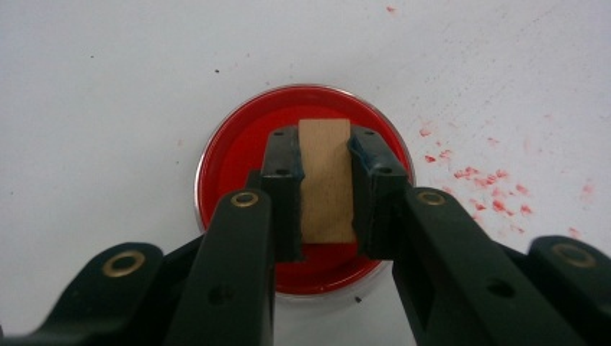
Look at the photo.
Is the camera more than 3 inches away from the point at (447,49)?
yes
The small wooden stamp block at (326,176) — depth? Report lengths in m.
Its depth is about 0.101 meters.
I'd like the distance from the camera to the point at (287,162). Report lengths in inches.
Roughly 3.5 inches from the viewpoint.
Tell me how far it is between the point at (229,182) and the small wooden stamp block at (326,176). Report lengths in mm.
~39 millimeters
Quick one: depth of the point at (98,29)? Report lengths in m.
Roughly 0.150 meters.
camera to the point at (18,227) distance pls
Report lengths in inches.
5.0 inches from the camera.
